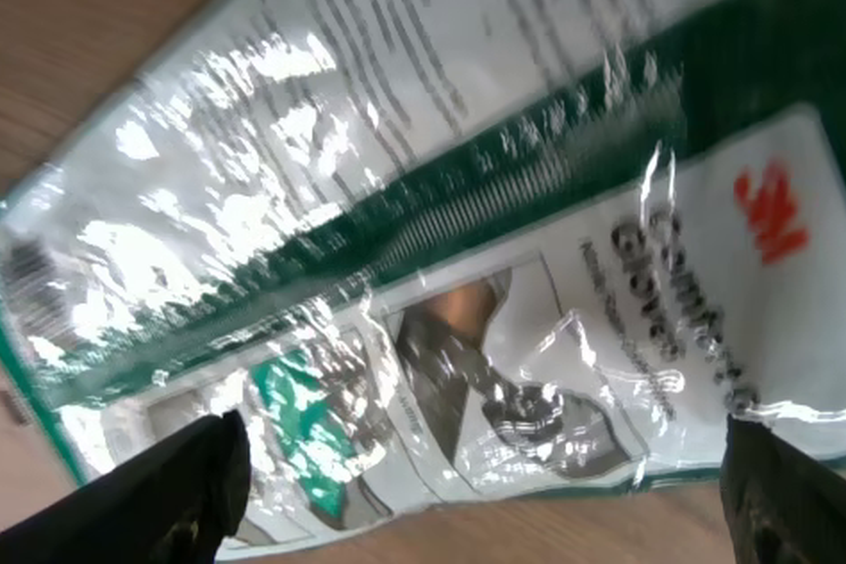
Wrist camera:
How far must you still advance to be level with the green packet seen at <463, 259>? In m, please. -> About 0.043 metres
